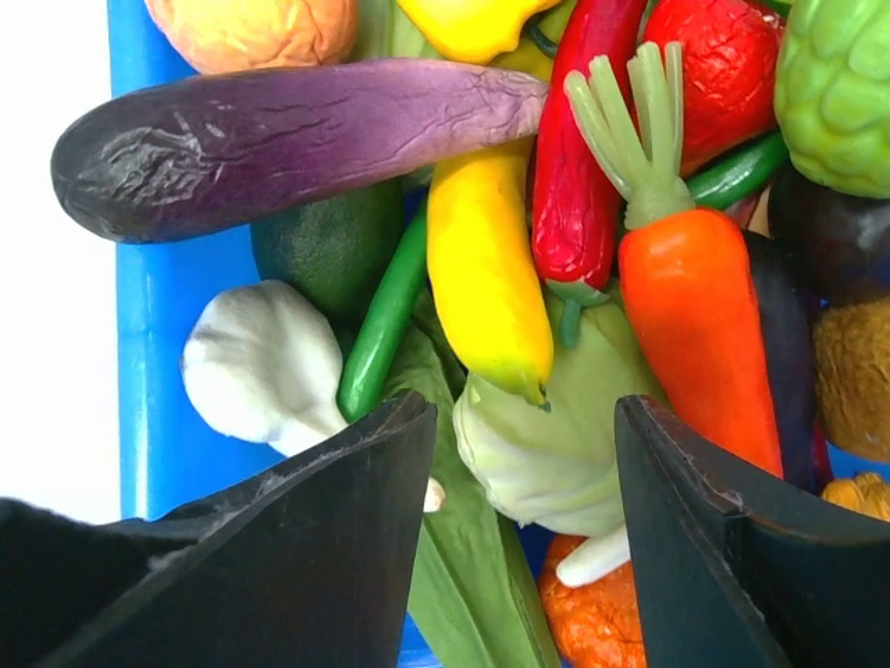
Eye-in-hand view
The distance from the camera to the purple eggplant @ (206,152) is 16 centimeters.
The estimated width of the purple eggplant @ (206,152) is 4 centimeters.
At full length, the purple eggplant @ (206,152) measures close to 14 centimeters.
